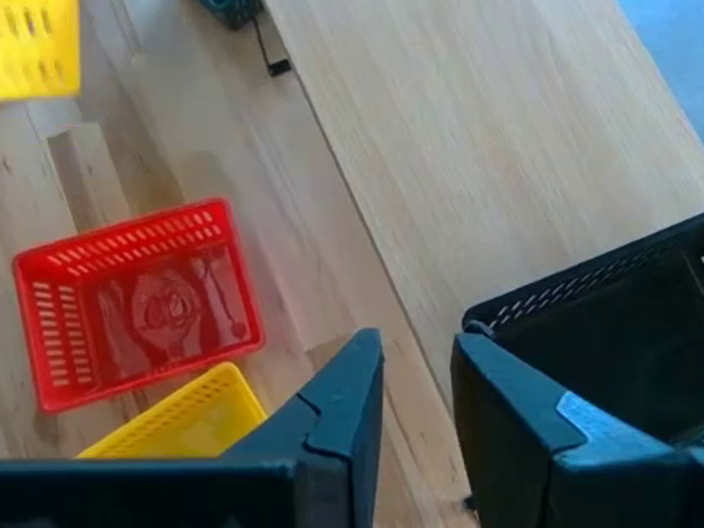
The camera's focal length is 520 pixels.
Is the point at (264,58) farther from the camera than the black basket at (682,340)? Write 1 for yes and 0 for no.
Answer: 1
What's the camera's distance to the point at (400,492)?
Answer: Approximately 0.389 m.
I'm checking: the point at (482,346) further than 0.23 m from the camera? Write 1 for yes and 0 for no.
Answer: 0
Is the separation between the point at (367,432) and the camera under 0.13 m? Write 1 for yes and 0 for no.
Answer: 1
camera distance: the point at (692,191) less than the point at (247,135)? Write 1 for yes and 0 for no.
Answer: 1
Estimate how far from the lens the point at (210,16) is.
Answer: Approximately 0.465 m.
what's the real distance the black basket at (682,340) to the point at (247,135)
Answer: Approximately 0.351 m.
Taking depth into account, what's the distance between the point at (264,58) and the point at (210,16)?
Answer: Approximately 0.065 m.
